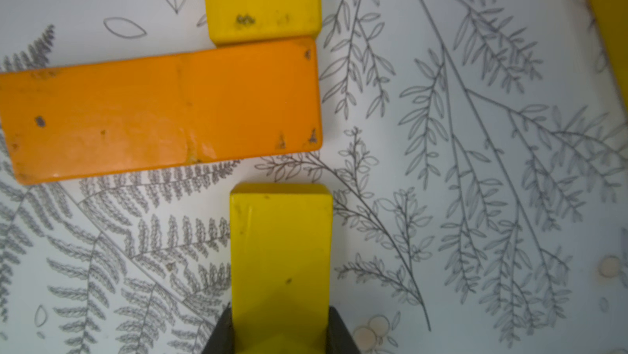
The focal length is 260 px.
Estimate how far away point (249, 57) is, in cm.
6.8
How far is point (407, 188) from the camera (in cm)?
9.0
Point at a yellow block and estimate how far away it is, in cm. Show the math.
Pixel: (297, 283)
Endpoints: (232, 284), (329, 284)
Size in the image = 329 - 232 = 97 px
Physical size ≈ 2.9 cm
Distance from the camera = focal length × physical size / size in the image = 260 × 2.9 / 97 = 7.8 cm
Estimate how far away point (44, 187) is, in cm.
8.7
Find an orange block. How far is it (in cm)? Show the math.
Pixel: (229, 103)
Endpoints: (3, 130), (318, 92)
Size in the image = √((318 - 3)² + (130 - 92)²) = 317 px
Physical size ≈ 8.4 cm
Distance from the camera = focal length × physical size / size in the image = 260 × 8.4 / 317 = 6.9 cm
